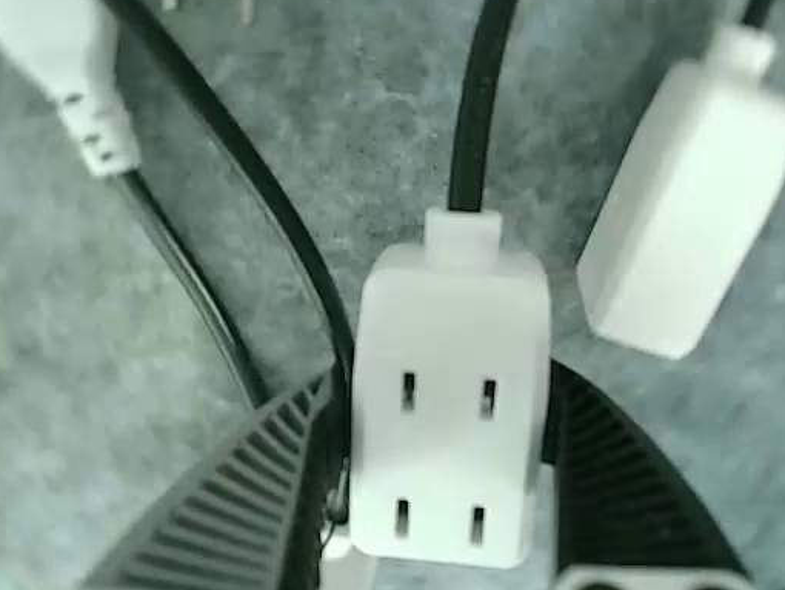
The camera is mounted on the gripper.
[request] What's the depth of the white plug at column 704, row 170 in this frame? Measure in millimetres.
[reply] 115 millimetres
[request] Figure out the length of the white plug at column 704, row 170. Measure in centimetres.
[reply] 5.7 centimetres
